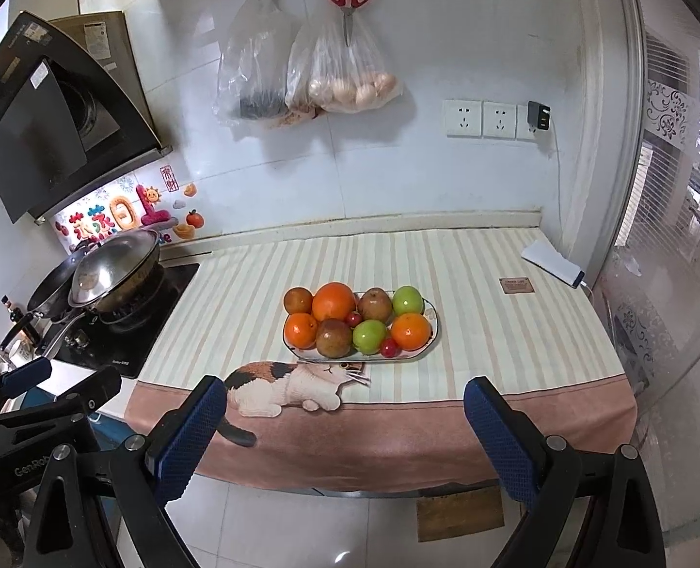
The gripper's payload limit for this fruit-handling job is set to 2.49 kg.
distance camera the brownish fruits near (x=334, y=338)
I need it in meters. Roughly is fine.
Answer:
0.46
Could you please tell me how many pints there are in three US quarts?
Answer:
Six pints
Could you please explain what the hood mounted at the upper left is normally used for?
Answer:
It is normally used for drawing away smoke, steam and smells while cooking.
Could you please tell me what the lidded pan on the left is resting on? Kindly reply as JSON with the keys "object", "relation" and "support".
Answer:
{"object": "lidded pan", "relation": "on", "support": "stove"}
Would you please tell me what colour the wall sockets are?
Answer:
The wall sockets are white.
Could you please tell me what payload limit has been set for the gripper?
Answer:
The gripper's payload limit is set to 2.49 kg.
